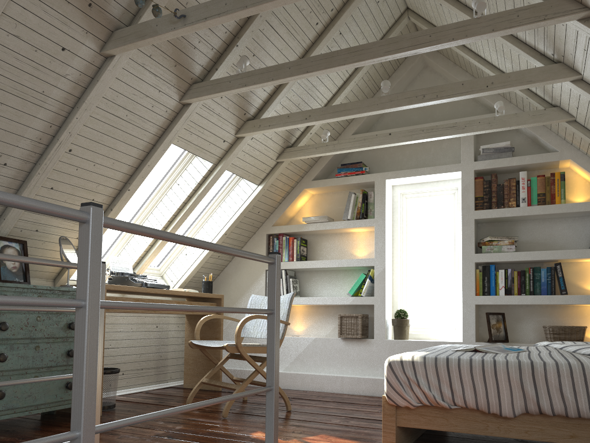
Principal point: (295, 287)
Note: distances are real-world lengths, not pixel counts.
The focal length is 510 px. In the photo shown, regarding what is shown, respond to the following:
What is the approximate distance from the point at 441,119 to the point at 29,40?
3.15m

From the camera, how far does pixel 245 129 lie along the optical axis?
11.5ft

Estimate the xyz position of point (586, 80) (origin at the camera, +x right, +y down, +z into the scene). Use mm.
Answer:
(1510, -1072, 2626)

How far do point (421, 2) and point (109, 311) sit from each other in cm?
291

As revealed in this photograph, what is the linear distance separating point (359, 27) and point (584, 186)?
2008 millimetres

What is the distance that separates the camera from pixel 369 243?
4452 millimetres

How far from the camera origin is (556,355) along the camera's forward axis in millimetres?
2148

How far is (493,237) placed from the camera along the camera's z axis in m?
3.79

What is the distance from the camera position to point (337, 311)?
4.54 metres

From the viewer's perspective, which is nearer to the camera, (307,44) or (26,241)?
(26,241)

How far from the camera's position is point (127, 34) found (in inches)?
93.6

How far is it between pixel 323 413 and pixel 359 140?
199 cm

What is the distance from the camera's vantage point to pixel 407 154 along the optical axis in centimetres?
435

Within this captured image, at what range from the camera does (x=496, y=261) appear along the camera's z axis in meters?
3.79

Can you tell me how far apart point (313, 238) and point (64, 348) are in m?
2.49

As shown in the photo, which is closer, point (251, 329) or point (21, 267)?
point (21, 267)

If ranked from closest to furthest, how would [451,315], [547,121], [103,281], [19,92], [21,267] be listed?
[103,281] < [19,92] < [21,267] < [547,121] < [451,315]

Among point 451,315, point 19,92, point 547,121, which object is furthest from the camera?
point 451,315

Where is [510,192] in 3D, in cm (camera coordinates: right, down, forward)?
(162, -71, 381)

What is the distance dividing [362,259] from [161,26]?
247cm

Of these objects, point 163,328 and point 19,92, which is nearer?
point 19,92

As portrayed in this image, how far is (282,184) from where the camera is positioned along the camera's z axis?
173 inches

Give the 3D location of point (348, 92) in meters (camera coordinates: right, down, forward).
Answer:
(0.42, -1.52, 3.95)
